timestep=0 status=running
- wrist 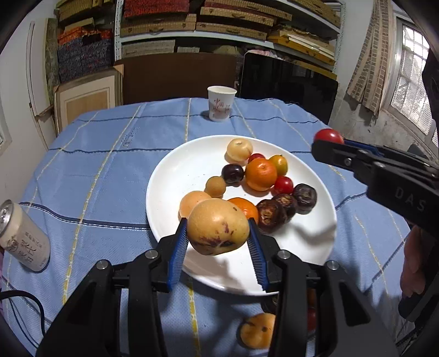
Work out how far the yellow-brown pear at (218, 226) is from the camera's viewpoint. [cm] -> 9.4
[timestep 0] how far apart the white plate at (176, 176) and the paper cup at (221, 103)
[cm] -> 24.0
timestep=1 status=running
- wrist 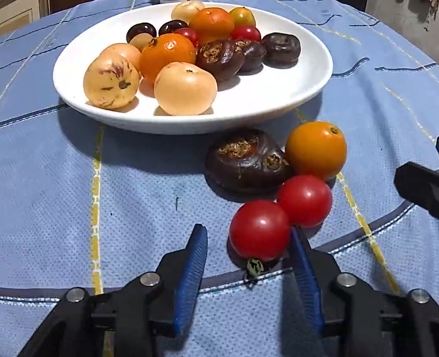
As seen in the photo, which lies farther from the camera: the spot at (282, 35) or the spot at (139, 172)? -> spot at (282, 35)
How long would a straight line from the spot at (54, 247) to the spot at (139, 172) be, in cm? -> 7.1
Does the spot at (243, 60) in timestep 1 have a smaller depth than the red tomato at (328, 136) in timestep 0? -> No
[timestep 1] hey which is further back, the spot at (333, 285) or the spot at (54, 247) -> spot at (54, 247)
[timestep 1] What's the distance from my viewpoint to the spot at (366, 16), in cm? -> 40.2
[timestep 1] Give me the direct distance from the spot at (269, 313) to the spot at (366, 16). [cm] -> 58.9
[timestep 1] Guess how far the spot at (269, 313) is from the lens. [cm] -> 10.7
